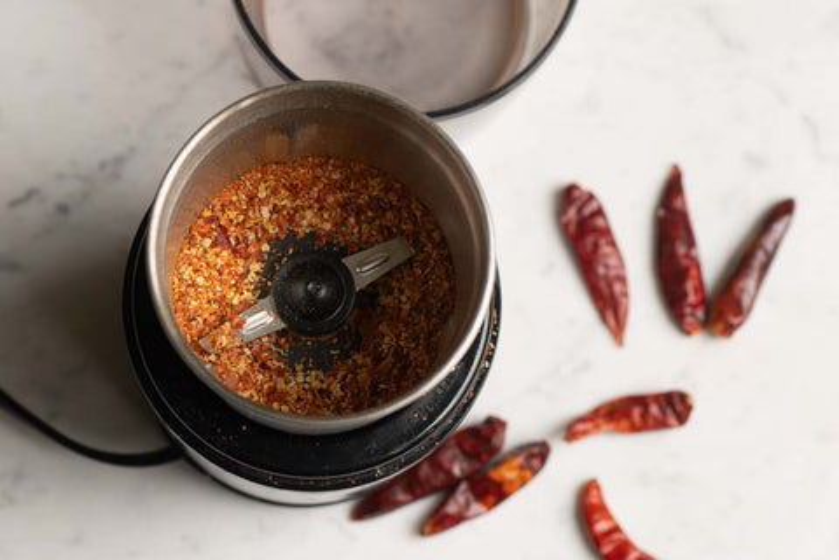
what depth is the dried red chilli pepper at (679,258) at
Measure in inches. Number only.

21.8

distance from camera to the stainless steel grinding bowl at (338,139)? Measure in inches. Number only.

19.2

Depth estimate for point (378,121), please. Measure in inches. Number only.

18.5

